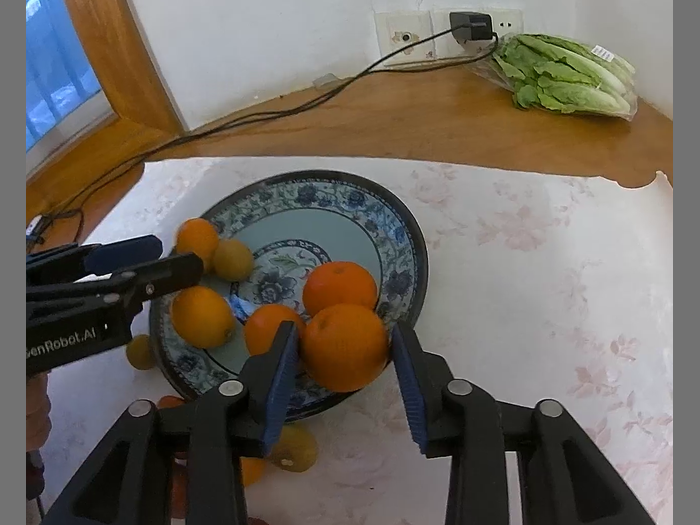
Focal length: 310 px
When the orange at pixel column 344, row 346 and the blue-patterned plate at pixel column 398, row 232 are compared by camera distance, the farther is the blue-patterned plate.
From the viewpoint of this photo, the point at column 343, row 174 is 22 cm away.
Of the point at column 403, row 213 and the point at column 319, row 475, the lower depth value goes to the point at column 319, row 475.
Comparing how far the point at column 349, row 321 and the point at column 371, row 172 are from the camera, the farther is the point at column 371, row 172.
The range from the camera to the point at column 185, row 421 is 7 cm.
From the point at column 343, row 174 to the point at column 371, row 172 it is 4 cm.
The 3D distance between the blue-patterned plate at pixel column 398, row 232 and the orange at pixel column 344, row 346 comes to 9 cm.
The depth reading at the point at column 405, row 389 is 9 cm.
